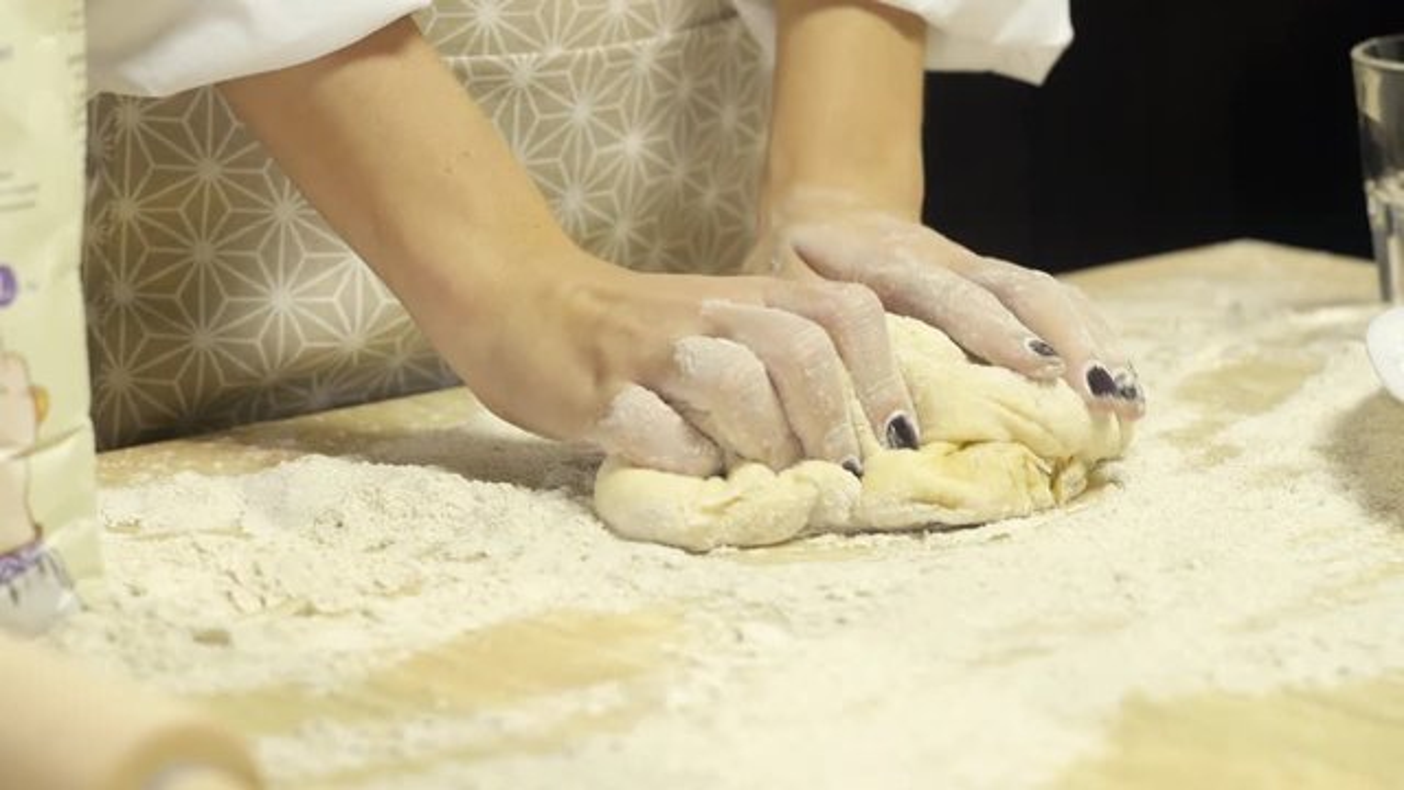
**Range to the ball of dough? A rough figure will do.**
Roughly 118 cm.

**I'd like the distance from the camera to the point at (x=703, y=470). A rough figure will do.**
Roughly 118 cm.

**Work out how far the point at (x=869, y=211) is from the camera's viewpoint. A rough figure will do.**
Roughly 131 cm.

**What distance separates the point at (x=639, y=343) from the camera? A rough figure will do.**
Roughly 119 cm.

